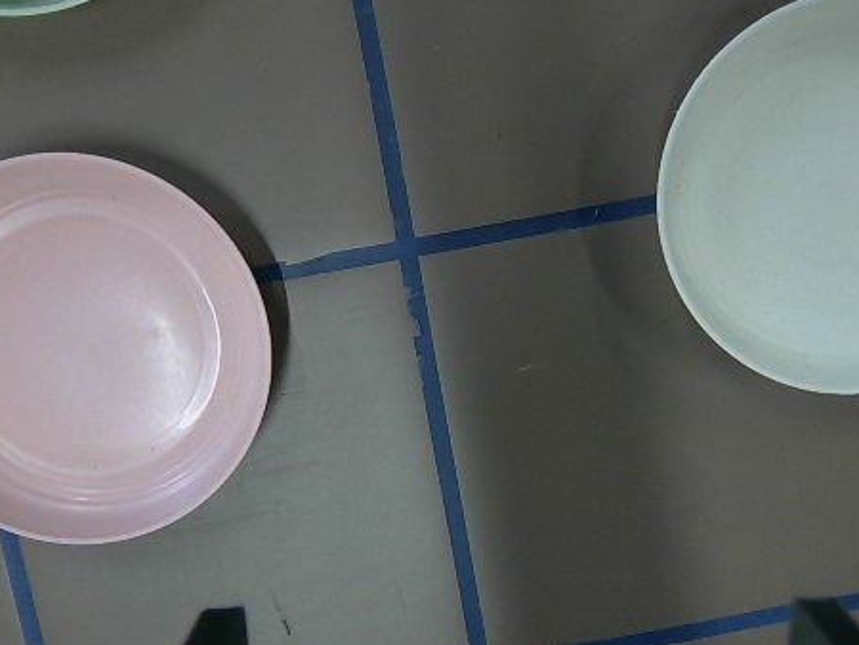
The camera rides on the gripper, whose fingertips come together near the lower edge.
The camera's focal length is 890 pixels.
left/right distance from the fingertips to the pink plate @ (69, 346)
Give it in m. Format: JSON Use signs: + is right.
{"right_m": -0.214}
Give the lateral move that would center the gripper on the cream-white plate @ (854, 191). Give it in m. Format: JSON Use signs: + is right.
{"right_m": 0.199}
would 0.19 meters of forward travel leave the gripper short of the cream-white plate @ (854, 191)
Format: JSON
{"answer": true}
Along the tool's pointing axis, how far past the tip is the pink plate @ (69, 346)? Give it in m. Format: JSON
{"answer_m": 0.312}
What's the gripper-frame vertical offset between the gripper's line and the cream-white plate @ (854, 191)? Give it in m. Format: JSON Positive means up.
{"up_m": 0.082}
